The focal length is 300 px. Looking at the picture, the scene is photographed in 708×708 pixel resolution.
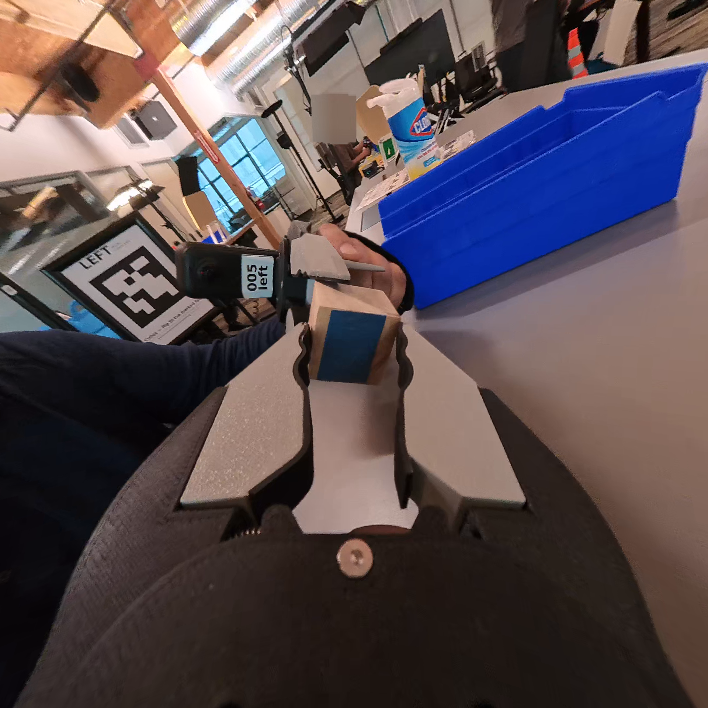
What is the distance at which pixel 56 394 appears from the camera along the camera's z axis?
0.325m

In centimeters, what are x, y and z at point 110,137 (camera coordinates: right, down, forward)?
(-359.0, -319.2, 438.5)

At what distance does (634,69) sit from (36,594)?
125.1cm

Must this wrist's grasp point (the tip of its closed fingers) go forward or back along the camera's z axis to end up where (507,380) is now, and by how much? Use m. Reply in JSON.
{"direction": "forward", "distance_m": 0.082}

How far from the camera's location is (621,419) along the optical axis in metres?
0.175

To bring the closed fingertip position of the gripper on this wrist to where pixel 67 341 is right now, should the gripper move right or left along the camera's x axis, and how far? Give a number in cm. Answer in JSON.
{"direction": "left", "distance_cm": 34.8}

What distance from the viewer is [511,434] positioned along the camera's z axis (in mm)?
78

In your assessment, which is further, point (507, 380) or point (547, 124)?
point (547, 124)

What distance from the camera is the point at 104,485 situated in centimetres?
32.3

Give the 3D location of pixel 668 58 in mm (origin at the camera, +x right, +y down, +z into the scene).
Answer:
(615, -578, 581)

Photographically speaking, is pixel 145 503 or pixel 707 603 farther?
pixel 707 603

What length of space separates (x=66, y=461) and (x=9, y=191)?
4.843 meters

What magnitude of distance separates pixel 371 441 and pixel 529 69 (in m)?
2.441

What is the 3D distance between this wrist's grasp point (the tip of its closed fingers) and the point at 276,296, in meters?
0.164

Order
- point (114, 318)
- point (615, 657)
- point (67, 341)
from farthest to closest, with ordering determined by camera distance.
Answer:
point (114, 318) → point (67, 341) → point (615, 657)

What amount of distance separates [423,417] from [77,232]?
5389 mm

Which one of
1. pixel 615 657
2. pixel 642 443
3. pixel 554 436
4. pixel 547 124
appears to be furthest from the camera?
pixel 547 124

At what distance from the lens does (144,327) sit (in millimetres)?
774

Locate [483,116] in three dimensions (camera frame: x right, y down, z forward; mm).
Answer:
(506, -926, 1159)

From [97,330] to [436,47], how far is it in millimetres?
6653

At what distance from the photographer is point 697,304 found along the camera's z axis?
201mm

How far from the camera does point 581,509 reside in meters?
0.061

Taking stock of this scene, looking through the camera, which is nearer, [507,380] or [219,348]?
[507,380]

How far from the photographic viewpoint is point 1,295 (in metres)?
3.223

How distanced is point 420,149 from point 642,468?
729mm

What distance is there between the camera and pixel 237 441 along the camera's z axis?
7.5cm

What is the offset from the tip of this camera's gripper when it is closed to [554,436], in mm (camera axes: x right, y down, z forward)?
(127, 66, 34)
